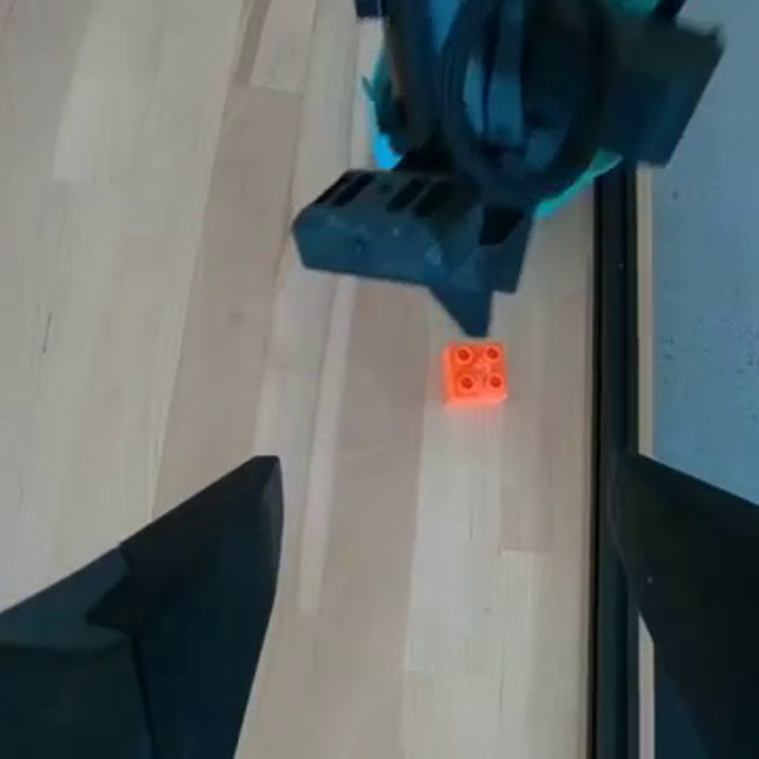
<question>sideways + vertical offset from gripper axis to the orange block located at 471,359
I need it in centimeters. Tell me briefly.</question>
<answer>Shift 3.7 centimetres to the right and 7.1 centimetres down.</answer>
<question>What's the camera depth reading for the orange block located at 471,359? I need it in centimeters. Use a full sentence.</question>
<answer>The camera sees the orange block located at 471,359 at a depth of 38.9 centimetres.</answer>
